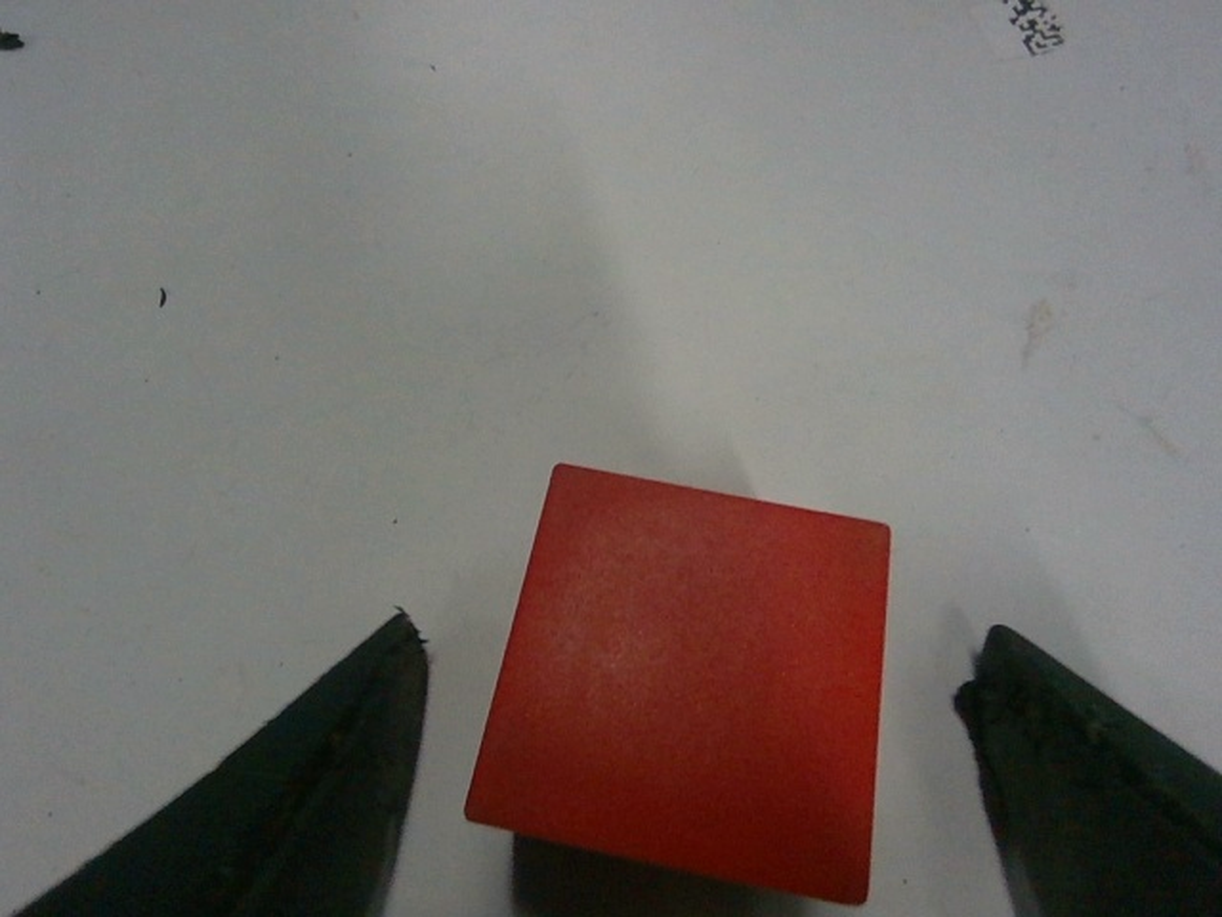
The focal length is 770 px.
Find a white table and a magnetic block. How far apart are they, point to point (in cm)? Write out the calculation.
White table: at (382, 289), depth ≈ 13.8 cm
Magnetic block: at (690, 679), depth ≈ 7.9 cm
Offset in the image plane ≈ 7.5 cm
Depth offset = 13.8 - 7.9 = 5.9 cm
Straight-line distance = sqrt(offset in the image plane^2 + depth offset^2) = sqrt(7.5^2 + 5.9^2) = 9.5 cm
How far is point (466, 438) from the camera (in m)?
0.12
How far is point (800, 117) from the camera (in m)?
0.15
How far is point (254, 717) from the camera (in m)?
0.11
